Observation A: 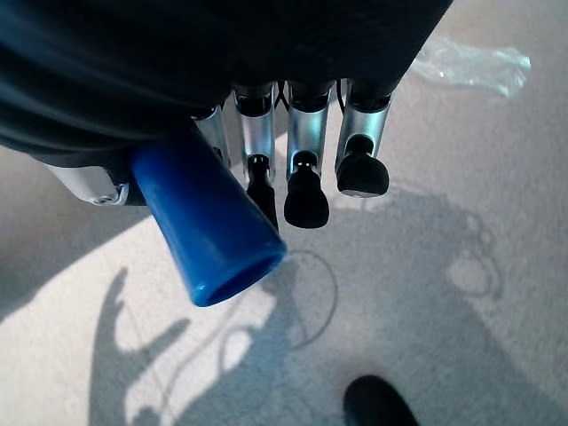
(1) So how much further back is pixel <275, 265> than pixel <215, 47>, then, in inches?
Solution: 1.4
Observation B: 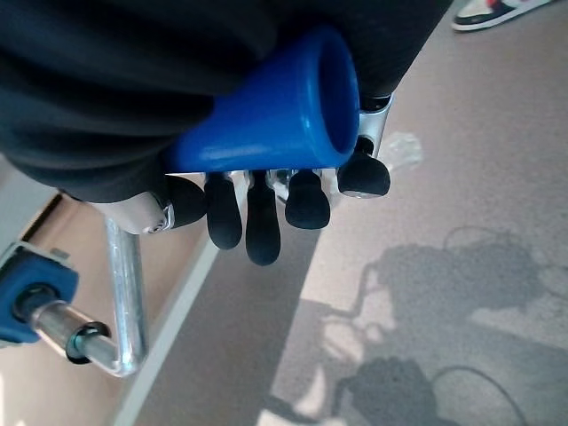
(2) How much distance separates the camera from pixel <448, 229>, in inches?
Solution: 19.2
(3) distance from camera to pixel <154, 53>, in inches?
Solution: 1.7
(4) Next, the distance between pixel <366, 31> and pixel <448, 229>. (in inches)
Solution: 20.2
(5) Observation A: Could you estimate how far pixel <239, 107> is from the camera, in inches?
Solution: 5.0
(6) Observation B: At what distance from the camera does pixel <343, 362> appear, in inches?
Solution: 18.0
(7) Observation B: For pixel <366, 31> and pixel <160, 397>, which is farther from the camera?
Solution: pixel <160, 397>
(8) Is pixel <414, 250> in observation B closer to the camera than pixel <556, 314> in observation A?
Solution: No.
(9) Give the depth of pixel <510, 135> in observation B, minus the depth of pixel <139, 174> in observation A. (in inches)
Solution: 16.9
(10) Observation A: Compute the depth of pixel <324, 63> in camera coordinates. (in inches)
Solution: 2.7
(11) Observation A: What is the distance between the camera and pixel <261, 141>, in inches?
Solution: 5.3
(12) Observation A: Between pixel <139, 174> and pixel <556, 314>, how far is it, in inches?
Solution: 18.7
